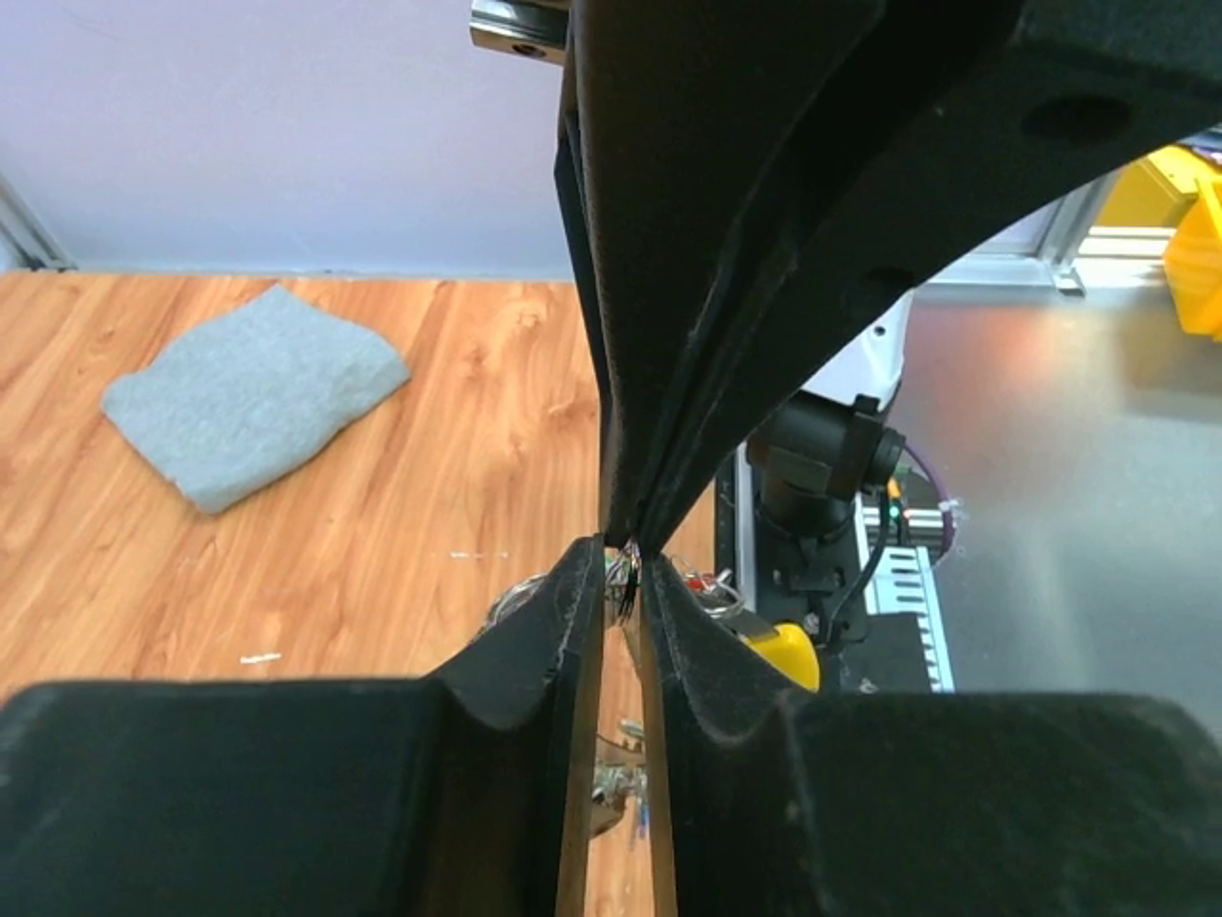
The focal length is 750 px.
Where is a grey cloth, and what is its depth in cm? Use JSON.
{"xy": [239, 402], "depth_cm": 59.2}
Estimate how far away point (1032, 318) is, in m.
0.646
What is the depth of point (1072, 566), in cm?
50.3
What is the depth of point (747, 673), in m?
0.082
